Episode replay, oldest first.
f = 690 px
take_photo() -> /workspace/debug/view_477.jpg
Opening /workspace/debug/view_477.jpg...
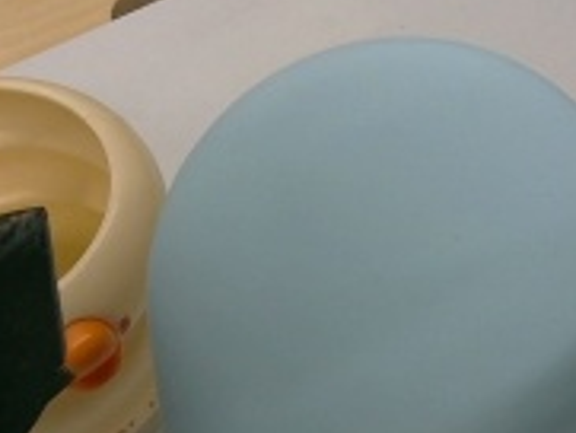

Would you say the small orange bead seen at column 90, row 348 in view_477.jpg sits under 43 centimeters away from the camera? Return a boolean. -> True
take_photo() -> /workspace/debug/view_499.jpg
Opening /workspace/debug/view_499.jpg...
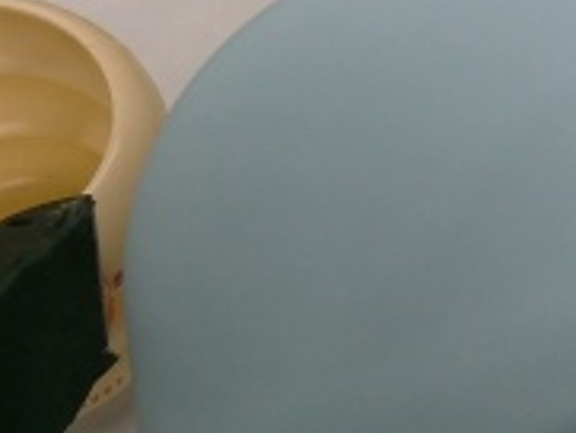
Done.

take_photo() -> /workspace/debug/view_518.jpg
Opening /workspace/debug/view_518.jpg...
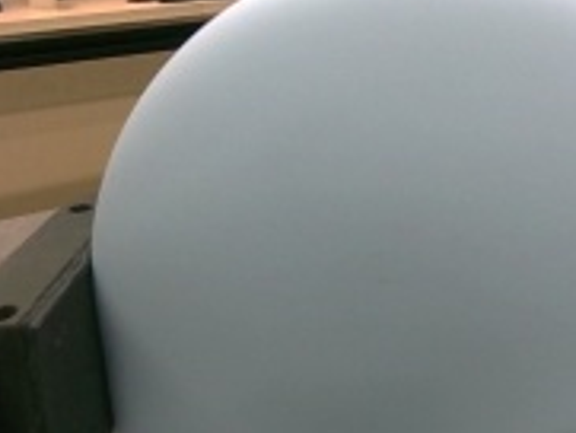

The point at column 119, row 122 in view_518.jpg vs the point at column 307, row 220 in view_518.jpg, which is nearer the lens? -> point at column 307, row 220 in view_518.jpg
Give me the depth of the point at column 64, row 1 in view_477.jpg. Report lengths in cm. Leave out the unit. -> 41.5
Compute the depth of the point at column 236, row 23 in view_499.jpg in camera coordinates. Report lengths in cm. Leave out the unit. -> 32.9
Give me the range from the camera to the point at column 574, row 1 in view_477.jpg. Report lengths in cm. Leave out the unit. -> 40.0
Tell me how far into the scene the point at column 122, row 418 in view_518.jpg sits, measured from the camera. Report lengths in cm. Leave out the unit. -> 8.7
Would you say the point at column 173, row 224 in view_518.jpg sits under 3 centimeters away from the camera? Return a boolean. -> False
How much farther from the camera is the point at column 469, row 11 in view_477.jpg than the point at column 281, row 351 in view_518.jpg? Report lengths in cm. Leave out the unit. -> 31.9
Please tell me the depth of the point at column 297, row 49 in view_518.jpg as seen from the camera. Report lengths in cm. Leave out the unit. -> 7.3
